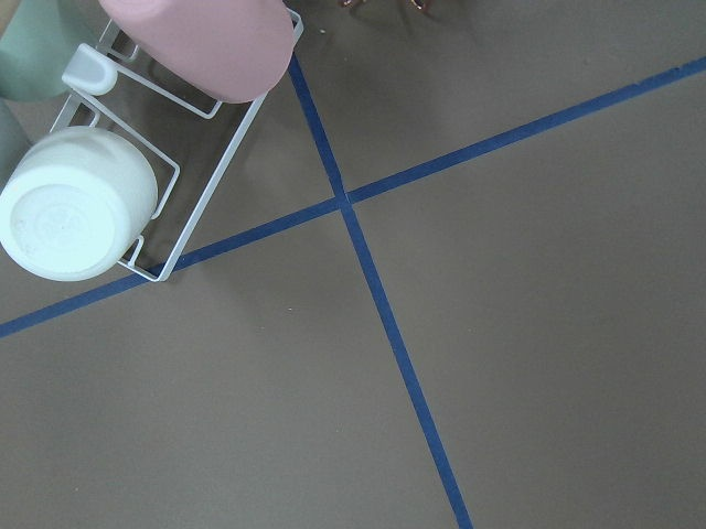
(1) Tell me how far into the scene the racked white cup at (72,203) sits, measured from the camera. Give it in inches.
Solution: Approximately 9.1 in.
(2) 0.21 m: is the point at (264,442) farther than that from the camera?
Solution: Yes.
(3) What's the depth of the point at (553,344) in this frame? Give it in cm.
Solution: Approximately 37.4 cm.
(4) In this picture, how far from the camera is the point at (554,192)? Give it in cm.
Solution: Approximately 37.3 cm.
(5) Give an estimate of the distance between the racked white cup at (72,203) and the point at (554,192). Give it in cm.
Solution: Approximately 30.9 cm.
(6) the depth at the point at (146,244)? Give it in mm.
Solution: Approximately 386 mm.
